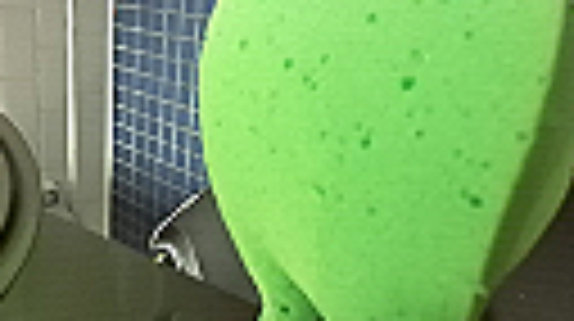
- Check if the spot at pixel column 83, row 196 is closer to camera than the spot at pixel column 151, row 29.
= No.
- In terms of distance to the camera, which is greater: the spot at pixel column 133, row 128 or the spot at pixel column 192, row 228?
= spot at pixel column 133, row 128
- Checking: how far is the spot at pixel column 128, row 11 from my camera right now? (in cm) Digits only.
= 103.3
- What is the distance between the camera and the spot at pixel column 47, row 51? (in cm) Digits only.
= 98.7
